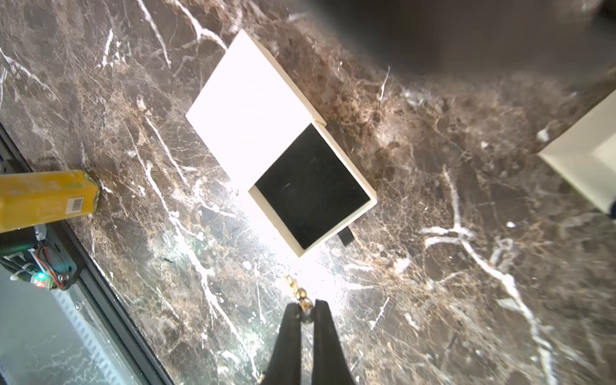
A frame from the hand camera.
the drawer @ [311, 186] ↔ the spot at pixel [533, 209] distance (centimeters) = 15.0
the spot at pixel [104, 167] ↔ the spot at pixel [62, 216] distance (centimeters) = 6.9
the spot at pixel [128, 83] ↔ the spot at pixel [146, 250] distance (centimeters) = 18.5
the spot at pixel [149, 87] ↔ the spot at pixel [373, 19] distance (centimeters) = 22.9
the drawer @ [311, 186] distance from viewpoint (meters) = 0.169
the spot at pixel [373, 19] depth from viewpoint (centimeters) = 15.6
